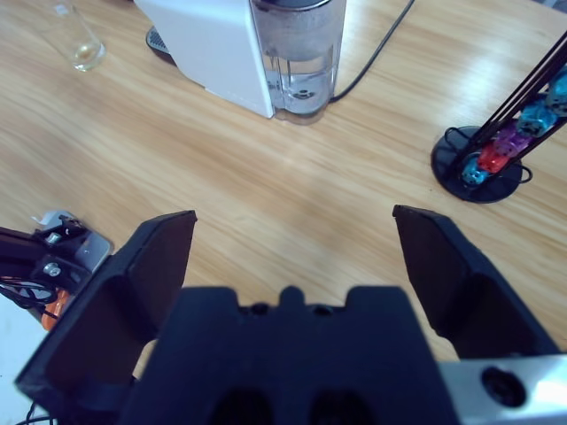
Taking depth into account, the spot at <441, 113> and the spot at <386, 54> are 131 millimeters apart.
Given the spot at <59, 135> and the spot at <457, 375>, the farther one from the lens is the spot at <59, 135>.
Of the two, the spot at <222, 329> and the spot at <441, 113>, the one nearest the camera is the spot at <222, 329>.
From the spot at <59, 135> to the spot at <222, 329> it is 543 millimeters.
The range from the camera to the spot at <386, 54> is 408 millimeters.
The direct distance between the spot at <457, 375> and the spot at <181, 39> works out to 429 millimeters.
